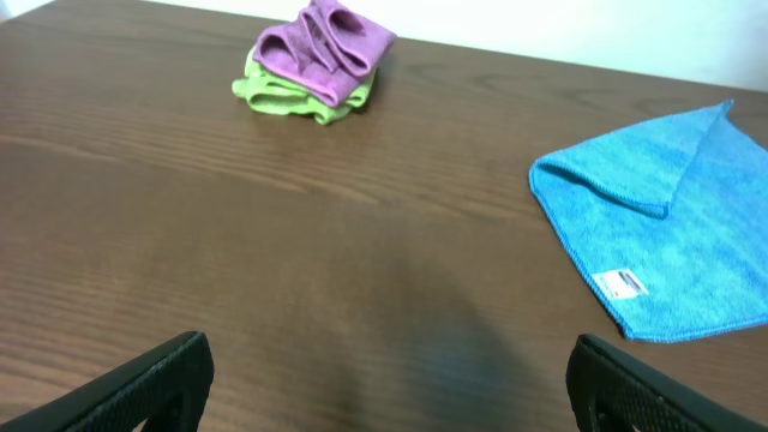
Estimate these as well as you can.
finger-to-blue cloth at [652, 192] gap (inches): 13.5
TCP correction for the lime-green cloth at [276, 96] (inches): left by 4.2 and up by 0.4
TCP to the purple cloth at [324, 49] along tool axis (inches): 12.8
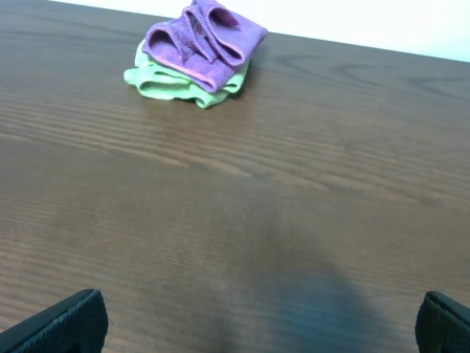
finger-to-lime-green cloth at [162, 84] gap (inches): 13.3
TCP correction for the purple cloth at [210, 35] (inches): left by 2.0 and up by 2.4
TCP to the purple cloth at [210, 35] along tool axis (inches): 12.6
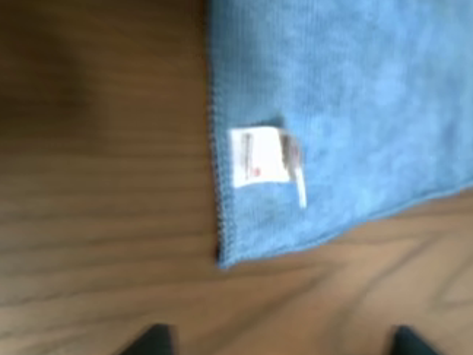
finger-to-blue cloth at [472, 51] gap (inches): 7.8
